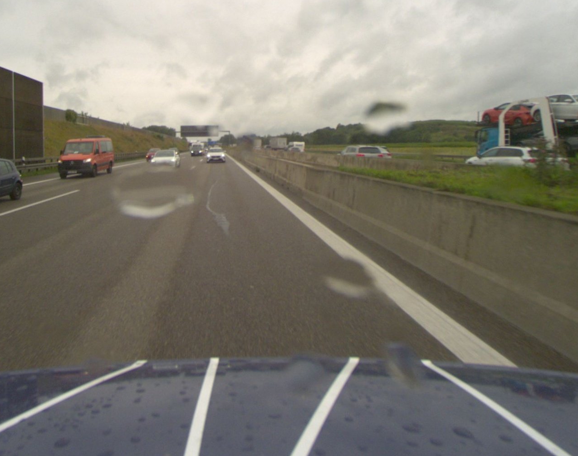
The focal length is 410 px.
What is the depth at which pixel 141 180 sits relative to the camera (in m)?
20.1

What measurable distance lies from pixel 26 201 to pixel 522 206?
1321cm

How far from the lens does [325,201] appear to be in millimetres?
9461

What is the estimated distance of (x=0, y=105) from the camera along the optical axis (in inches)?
893

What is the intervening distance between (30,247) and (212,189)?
8789 millimetres

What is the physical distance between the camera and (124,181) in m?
19.1

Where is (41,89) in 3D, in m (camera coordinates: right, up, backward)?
(-19.64, 10.66, -28.49)

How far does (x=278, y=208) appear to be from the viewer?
11.0 m

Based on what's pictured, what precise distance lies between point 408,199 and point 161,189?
37.9ft

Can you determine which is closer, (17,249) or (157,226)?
(17,249)

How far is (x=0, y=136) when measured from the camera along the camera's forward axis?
909 inches

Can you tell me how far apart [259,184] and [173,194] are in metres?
4.32

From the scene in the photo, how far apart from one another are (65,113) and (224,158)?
37.3 m

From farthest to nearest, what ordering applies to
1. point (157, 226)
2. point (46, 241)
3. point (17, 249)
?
point (157, 226) > point (46, 241) > point (17, 249)

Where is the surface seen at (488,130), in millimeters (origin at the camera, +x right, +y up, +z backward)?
(11478, 5997, -26464)

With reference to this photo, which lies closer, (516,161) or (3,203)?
(3,203)

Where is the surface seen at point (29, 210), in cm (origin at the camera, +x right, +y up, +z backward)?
(-736, 42, -1066)

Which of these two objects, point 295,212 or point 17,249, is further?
point 295,212

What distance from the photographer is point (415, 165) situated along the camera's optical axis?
46.8ft

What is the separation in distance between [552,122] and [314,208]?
1665cm

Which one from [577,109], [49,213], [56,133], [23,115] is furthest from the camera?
[56,133]

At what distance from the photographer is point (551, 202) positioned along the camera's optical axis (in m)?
5.91

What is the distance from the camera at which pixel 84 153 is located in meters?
21.5
